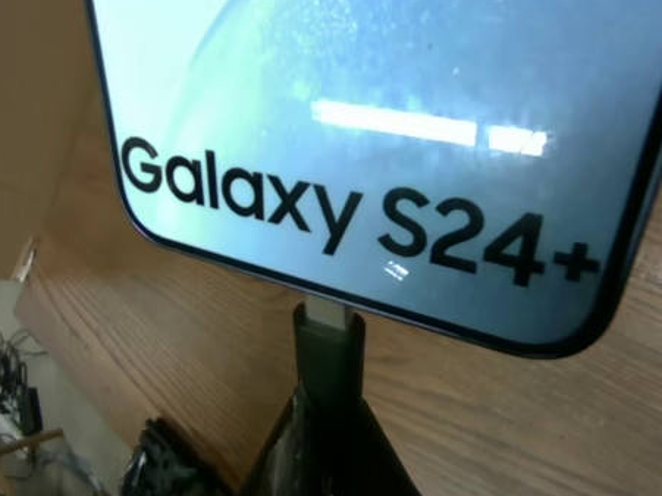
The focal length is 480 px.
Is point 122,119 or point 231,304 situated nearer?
point 122,119

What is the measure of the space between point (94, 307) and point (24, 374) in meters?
2.188

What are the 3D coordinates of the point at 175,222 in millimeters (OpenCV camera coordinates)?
(-25, -4, 76)

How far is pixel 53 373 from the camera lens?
2.255 metres

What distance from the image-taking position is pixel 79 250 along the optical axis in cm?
70.3

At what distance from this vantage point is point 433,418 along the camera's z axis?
381 millimetres

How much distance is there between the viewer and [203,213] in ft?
0.240

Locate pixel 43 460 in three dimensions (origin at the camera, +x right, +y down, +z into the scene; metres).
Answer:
(-1.313, 0.969, 2.184)

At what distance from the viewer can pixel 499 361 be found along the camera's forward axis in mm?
360

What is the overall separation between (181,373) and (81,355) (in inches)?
8.11

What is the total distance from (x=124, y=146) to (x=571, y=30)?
63 mm

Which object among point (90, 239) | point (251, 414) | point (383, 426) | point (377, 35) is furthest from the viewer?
point (90, 239)

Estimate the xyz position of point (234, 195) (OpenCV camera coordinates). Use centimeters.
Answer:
(-1.4, -0.8, 6.9)

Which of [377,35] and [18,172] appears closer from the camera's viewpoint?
[377,35]

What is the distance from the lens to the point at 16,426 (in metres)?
2.329

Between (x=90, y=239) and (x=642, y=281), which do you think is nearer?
(x=642, y=281)

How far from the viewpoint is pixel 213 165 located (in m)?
0.069

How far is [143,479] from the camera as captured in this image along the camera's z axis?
20.45 inches

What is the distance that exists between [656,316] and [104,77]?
35.2 cm

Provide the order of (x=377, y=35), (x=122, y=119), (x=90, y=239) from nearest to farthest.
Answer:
(x=377, y=35), (x=122, y=119), (x=90, y=239)

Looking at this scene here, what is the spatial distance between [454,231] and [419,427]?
0.365 metres

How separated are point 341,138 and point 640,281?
33.5 centimetres

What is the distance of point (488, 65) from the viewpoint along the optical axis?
4.9 centimetres
